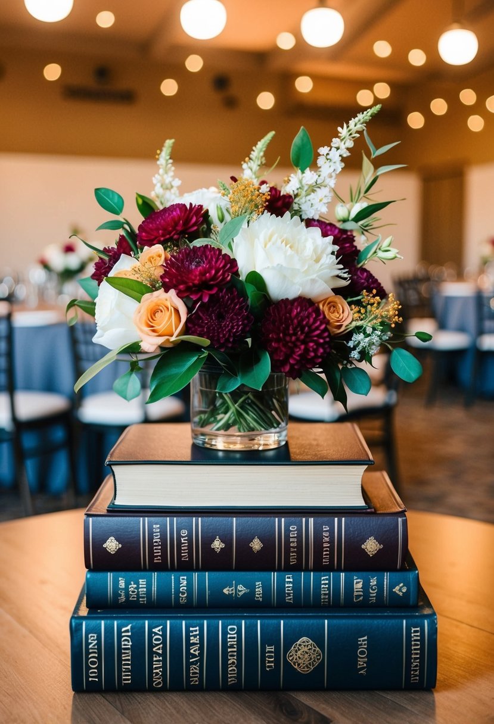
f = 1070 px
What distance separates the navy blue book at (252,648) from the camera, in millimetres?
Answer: Approximately 759 mm.
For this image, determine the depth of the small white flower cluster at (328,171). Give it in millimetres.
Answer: Approximately 815 mm.
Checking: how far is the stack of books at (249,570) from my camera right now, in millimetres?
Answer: 777 mm or so.
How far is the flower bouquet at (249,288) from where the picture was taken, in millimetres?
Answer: It's about 769 mm away.
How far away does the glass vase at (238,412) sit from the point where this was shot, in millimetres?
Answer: It's roughly 825 mm from the lens.
